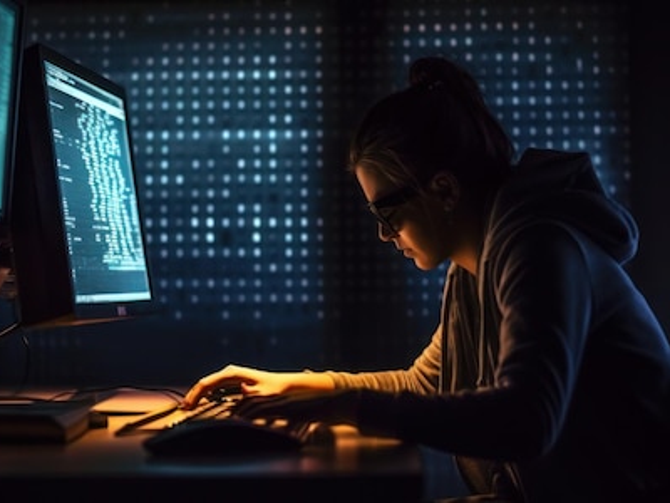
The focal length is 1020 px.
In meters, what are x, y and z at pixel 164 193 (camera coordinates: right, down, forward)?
(-0.48, -0.16, 2.85)

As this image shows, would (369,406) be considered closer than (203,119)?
Yes

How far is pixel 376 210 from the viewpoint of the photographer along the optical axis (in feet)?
5.37

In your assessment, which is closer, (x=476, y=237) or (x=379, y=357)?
(x=476, y=237)

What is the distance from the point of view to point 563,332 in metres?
1.25

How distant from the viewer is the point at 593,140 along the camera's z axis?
9.39 ft

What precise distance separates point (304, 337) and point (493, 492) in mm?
1256

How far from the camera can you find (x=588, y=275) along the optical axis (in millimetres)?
1380

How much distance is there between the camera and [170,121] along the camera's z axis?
2.86 meters

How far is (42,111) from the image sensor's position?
4.80 feet

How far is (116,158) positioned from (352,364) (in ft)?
4.09

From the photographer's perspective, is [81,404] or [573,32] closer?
[81,404]

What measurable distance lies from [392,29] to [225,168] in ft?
2.00

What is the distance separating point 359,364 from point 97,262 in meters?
1.36

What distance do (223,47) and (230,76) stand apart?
86mm

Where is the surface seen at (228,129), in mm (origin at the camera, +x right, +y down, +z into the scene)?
(-298, -340, 2853)

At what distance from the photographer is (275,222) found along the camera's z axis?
285 cm

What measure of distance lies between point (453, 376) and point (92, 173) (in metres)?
0.71

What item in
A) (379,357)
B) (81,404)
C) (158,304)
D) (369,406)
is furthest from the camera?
(379,357)

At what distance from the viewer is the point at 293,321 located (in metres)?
2.86

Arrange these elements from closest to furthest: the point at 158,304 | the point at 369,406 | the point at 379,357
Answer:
the point at 369,406 → the point at 158,304 → the point at 379,357

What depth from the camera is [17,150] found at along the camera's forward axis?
1.50 metres

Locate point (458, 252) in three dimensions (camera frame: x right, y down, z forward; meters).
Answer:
(0.20, 0.00, 1.68)
